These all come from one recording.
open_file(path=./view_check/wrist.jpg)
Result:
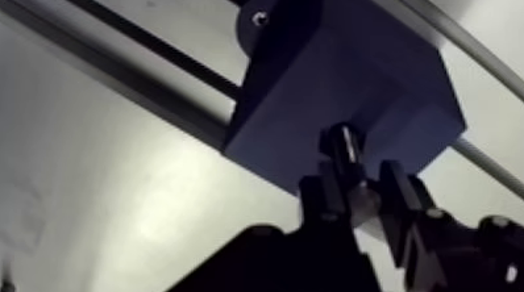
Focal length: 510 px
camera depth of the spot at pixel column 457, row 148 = 288 mm.
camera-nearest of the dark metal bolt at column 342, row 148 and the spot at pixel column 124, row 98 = The dark metal bolt at column 342, row 148.
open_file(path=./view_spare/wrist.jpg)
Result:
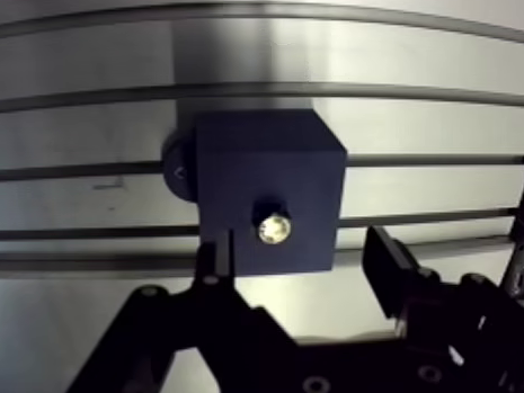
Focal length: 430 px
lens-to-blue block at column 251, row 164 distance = 208 mm.
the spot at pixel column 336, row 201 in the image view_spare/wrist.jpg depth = 220 mm.
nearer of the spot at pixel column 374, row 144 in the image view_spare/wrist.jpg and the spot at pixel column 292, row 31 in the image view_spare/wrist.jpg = The spot at pixel column 292, row 31 in the image view_spare/wrist.jpg.
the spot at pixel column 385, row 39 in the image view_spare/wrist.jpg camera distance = 255 mm.
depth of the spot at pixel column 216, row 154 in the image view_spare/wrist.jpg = 205 mm.
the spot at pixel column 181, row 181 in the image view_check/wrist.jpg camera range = 310 mm.
